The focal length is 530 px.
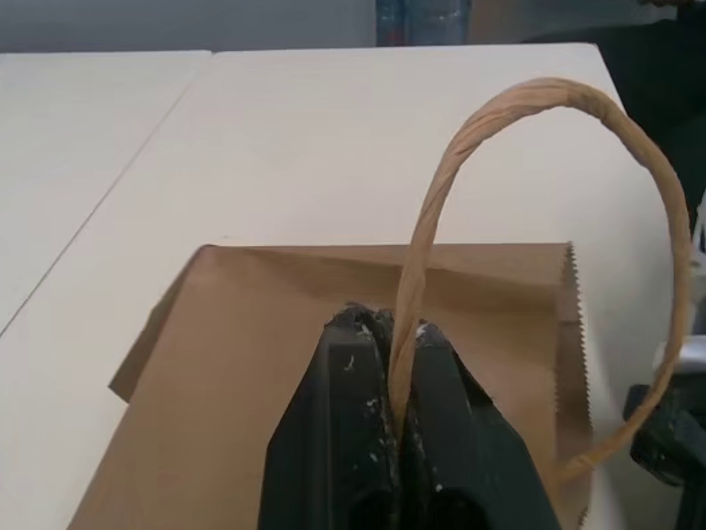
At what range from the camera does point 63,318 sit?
1.034 feet

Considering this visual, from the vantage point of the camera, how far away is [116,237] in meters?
0.368

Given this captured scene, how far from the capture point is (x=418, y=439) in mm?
61

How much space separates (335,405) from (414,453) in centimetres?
1.1

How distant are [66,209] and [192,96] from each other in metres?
0.183

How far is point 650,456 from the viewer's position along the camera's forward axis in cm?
17.8

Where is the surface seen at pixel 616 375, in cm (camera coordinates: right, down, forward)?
(12.5, 5.3, 25.5)

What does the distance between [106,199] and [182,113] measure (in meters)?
0.134

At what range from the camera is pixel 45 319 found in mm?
315

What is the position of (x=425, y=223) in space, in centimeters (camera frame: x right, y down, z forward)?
(1.1, -0.6, 8.2)

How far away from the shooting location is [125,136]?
18.56 inches

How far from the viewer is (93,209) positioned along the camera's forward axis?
1.297 feet

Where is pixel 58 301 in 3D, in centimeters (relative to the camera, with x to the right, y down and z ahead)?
(-18.6, 2.3, 32.6)

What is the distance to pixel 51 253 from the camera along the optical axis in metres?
0.361

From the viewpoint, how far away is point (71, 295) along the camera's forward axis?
329mm
